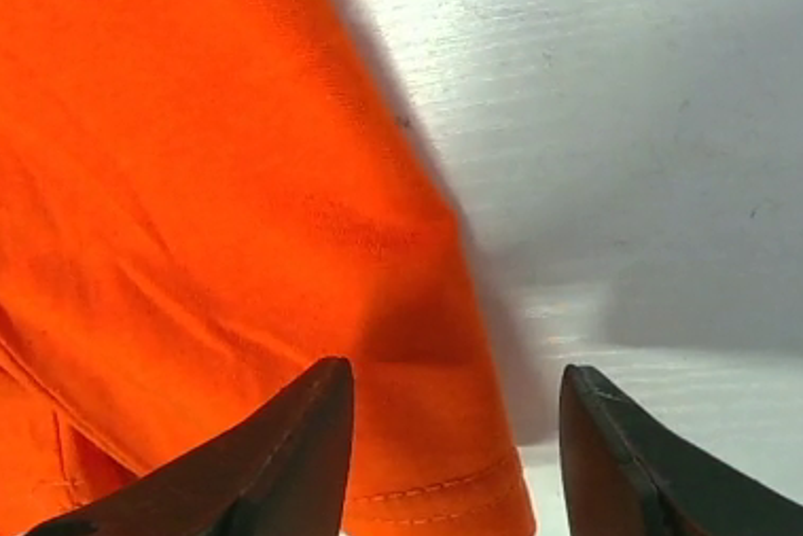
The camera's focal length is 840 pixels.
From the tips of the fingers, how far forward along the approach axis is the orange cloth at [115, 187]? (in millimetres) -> Around 30 mm.
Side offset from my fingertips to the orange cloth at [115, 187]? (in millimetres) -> Left: 63 mm.
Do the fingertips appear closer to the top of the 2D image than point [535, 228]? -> No.
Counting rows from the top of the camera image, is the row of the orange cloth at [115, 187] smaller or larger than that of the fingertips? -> Smaller.
